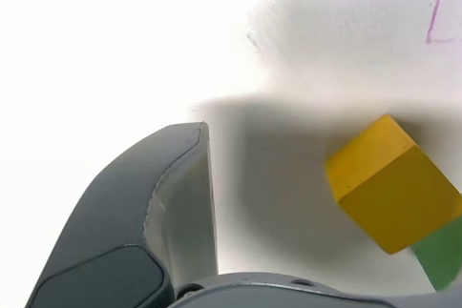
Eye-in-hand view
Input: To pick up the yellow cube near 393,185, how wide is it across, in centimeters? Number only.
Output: 5.3
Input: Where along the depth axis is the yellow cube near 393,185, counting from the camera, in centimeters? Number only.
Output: 15.3
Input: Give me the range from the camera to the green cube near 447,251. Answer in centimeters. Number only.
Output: 18.4
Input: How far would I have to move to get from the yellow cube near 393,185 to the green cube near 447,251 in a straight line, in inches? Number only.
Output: 2.5
